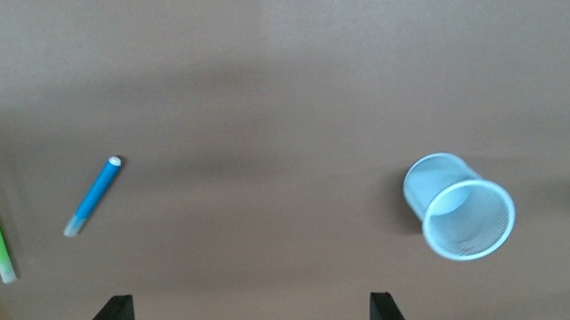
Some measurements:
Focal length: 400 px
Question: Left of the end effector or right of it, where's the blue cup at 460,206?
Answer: Right

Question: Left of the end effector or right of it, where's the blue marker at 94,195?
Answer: Left

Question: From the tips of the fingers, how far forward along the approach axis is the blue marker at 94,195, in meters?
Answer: 0.346m

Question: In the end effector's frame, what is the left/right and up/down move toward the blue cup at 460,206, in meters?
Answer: Right by 0.236m, down by 0.040m

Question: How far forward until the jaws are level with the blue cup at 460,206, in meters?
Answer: 0.321m

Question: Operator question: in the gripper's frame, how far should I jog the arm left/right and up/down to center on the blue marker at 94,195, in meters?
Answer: Left by 0.222m, down by 0.030m

